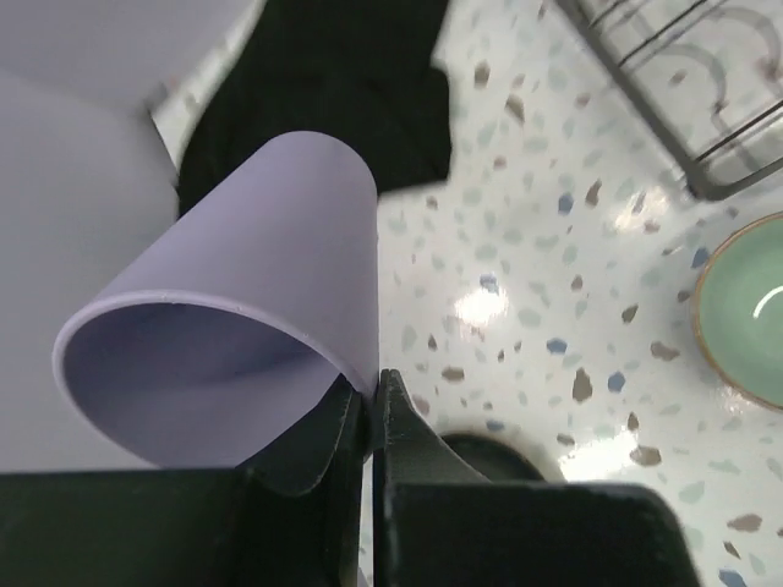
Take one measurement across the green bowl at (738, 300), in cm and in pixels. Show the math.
Physical span ≈ 9.5 cm
Opposite edges: (738, 231), (738, 390)
Apparent span = 390 − 231 = 159 px
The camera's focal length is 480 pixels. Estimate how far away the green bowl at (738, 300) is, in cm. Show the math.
Distance from the camera = focal length × physical span ÷ apparent span = 480 × 9.5 ÷ 159 = 28.7 cm
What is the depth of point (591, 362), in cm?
37.4
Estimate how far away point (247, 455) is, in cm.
15.0
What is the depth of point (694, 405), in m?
0.344
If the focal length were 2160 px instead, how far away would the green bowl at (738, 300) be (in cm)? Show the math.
Distance from the camera = focal length × physical span ÷ apparent span = 2160 × 9.5 ÷ 159 = 129.1 cm
